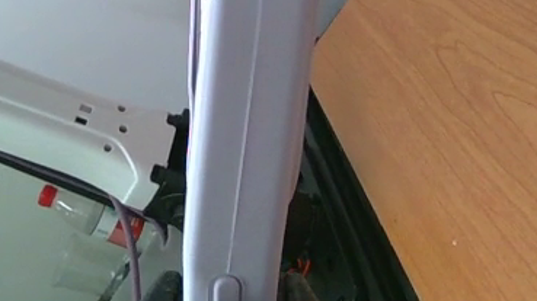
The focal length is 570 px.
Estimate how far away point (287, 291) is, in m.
0.08
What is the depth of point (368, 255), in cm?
40.6
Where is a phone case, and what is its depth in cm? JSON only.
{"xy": [253, 117], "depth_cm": 6.1}
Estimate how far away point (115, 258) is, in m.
0.88
